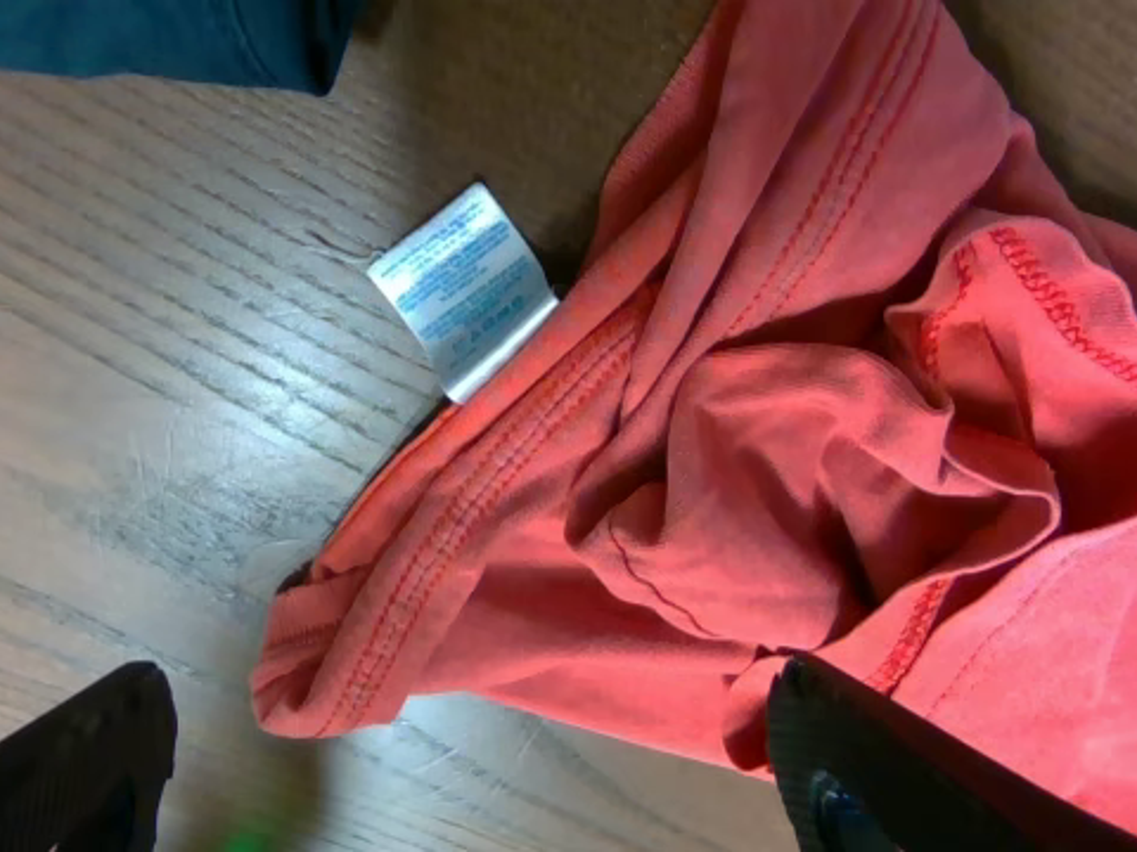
Input: Which one's nearer, the pale garment label or the dark blue garment?
(a) the pale garment label (b) the dark blue garment
Output: (b) the dark blue garment
Input: What's the actual width across the pale garment label?
(a) 2.2 inches (b) 1.2 inches (c) 0.7 inches
Output: (b) 1.2 inches
Input: Using depth, how far is the dark blue garment at [242, 43] from the pale garment label at [458, 275]?
(a) 5.4 inches (b) 2.6 inches
Output: (b) 2.6 inches
